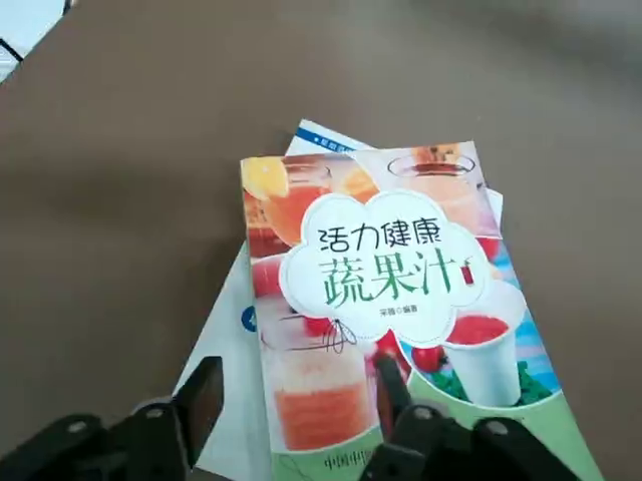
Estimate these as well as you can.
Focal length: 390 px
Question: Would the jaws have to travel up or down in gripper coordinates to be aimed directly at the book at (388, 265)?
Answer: Up.

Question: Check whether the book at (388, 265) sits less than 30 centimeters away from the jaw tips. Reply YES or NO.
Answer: YES.

